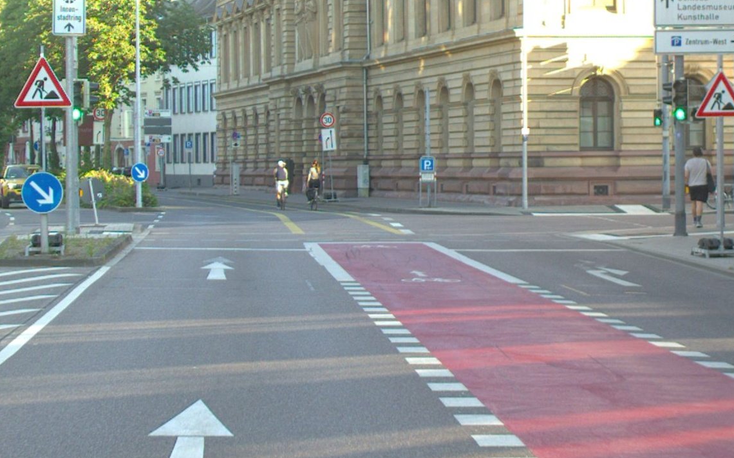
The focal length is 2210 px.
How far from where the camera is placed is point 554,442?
11.8 m

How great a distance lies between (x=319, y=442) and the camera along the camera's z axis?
11634 mm

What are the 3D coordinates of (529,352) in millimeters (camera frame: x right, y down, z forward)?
(1283, 963, 17420)

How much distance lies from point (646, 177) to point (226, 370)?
5816 cm

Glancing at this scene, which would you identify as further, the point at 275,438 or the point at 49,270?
the point at 49,270

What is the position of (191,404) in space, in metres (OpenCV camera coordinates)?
(-1.06, 1.06, 13.39)

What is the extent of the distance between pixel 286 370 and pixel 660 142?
191ft

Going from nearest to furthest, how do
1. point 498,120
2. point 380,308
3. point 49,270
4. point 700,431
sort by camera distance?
point 700,431 < point 380,308 < point 49,270 < point 498,120

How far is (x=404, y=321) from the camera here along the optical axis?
20.2 m

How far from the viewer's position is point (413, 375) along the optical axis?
15425 millimetres

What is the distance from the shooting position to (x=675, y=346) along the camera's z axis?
59.0 feet

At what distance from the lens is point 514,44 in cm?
7564

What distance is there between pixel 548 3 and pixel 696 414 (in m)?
59.9

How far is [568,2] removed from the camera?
238 feet

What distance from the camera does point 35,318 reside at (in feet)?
65.9

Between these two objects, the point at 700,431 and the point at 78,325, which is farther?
the point at 78,325

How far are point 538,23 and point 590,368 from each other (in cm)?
5665

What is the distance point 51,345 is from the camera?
56.2 feet

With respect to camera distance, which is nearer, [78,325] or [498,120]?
[78,325]

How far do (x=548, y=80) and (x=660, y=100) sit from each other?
387 centimetres

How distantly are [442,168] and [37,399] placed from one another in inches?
2405

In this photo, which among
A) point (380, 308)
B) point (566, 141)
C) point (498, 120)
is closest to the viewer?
point (380, 308)

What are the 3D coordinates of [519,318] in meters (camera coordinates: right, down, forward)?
(1.44, 0.84, 20.85)
